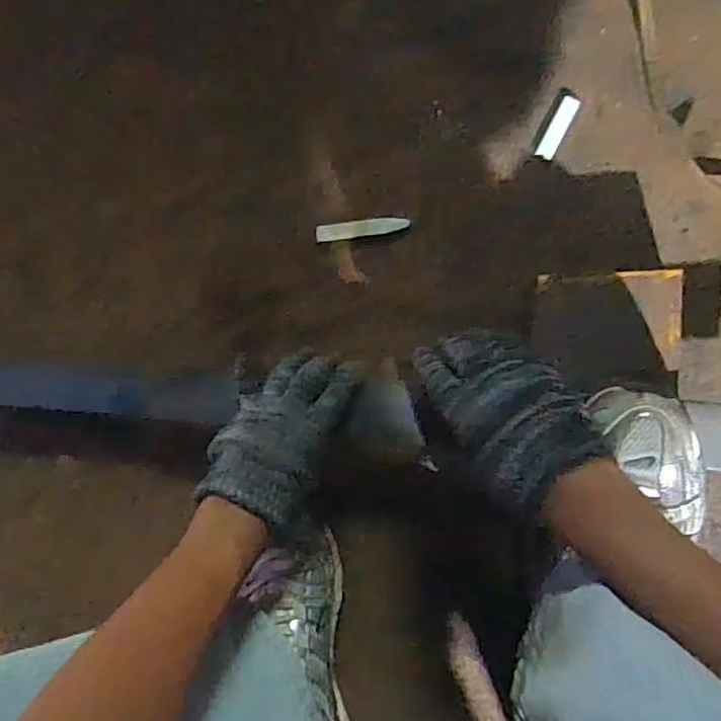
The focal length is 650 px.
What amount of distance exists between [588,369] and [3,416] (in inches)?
20.29

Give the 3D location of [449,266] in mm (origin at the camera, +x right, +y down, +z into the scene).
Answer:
(72, -76, 528)

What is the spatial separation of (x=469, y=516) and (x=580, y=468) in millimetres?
210

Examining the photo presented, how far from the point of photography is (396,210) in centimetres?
52.1

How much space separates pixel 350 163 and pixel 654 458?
0.31 metres

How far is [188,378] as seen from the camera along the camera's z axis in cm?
56.2

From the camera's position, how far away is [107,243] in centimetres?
56.4

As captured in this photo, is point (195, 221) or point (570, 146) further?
point (195, 221)

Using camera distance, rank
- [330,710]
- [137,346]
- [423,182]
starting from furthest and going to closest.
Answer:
[137,346] > [423,182] > [330,710]

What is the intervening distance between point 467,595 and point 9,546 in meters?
0.43

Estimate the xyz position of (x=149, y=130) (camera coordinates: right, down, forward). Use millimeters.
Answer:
(-177, -193, 544)

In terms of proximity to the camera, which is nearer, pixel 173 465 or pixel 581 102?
pixel 581 102

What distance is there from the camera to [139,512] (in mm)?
570

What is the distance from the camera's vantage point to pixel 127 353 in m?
0.57

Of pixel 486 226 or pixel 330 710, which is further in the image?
pixel 486 226

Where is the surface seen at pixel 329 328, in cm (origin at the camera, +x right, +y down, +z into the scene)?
(-2.5, -2.6, 53.1)

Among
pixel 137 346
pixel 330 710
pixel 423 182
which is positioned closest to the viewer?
pixel 330 710

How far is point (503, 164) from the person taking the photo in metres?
0.50

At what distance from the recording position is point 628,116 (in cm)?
48.3

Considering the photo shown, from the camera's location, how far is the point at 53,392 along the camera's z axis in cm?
57.1

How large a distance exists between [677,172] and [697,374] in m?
0.15

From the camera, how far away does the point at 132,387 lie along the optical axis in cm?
56.6

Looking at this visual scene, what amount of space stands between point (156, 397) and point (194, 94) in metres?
0.26
